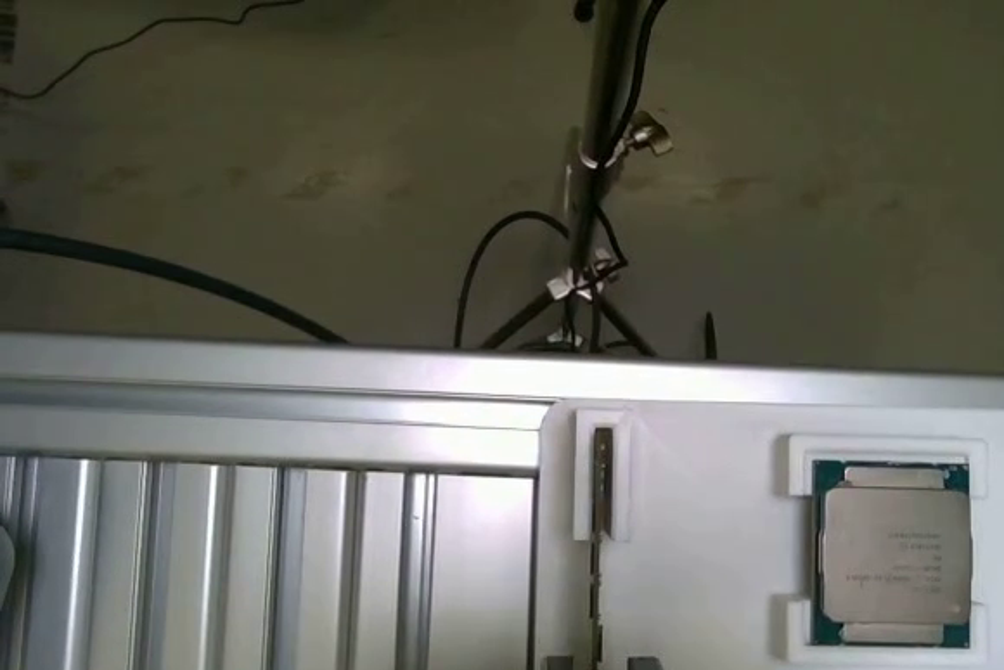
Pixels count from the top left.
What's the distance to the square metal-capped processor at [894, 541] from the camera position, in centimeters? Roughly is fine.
Around 19 cm.
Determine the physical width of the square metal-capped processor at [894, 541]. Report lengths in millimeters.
Around 44 mm.
